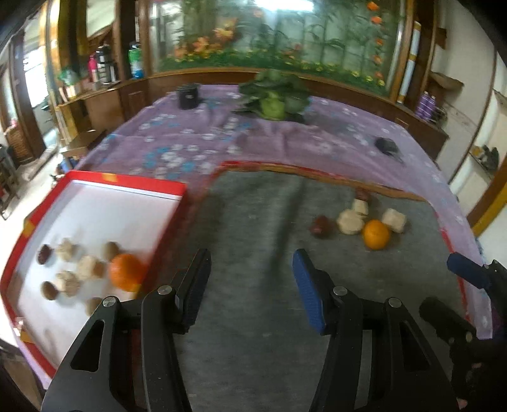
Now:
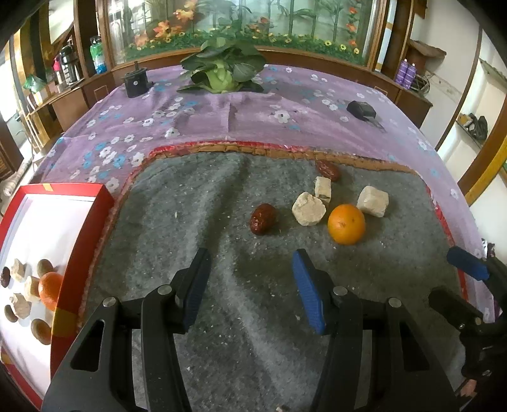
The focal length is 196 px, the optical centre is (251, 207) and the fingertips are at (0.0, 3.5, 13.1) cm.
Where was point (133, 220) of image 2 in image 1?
[212, 218]
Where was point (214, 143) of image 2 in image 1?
[277, 165]
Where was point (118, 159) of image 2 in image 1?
[186, 164]
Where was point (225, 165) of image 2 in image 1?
[288, 184]
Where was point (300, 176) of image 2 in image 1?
[342, 198]
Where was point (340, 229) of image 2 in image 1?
[372, 237]
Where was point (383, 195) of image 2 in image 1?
[402, 216]
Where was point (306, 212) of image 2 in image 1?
[347, 224]
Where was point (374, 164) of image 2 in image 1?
[395, 193]
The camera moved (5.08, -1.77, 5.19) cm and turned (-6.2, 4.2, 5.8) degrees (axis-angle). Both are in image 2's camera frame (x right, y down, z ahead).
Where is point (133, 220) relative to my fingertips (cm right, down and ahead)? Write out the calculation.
Match in image 1: (212, 218)
Lens distortion: too large to triangulate
Depth ~ 15.6 cm
Right of the camera ~ -10.8 cm
Down from the camera ~ 1.3 cm
From the fingertips = (right, down, depth) - fingertips = (-10.8, 1.3, 15.6) - (0.0, 3.5, 13.1) = (-10.8, -2.2, 2.5) cm
Between the fingers? no
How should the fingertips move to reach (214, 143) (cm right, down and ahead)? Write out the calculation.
Match in image 1: (277, 165)
Lens distortion: small
Without the rotation = (277, 165) rotated by (6.2, -4.2, -5.8) degrees = (258, 141)
Parallax in x = 258 - 214 = 44 px
Pixels from centre = 258 - 251 = 7 px
Depth = (focal length * move right - pixels from centre * move ahead) / parallax = (196 * 5.08 - 7 * 5.19) / 44 = (995.68 - 36.33) / 44 = 959.35 / 44 = 21.8 cm
Right of the camera ~ -4.3 cm
Down from the camera ~ -7.4 cm
From the fingertips = (right, down, depth) - fingertips = (-4.3, -7.4, 21.8) - (0.0, 3.5, 13.1) = (-4.3, -10.9, 8.7) cm
Between the fingers? no
